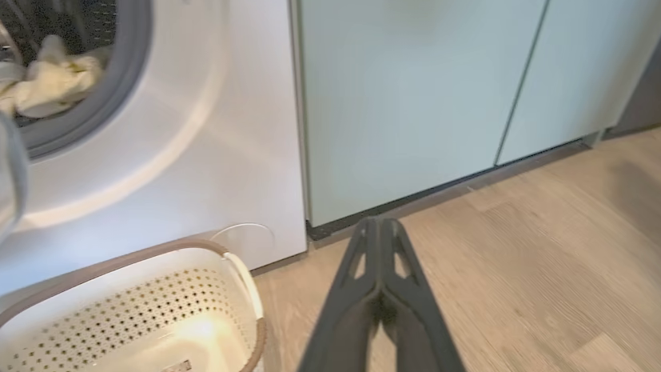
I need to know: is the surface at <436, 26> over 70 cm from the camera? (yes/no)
no
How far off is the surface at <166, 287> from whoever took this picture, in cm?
59.1 cm
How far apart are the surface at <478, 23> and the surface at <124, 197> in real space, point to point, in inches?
20.5 in
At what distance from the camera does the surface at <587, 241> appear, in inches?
29.5 in
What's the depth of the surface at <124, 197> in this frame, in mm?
496 mm
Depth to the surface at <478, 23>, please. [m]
0.535 m
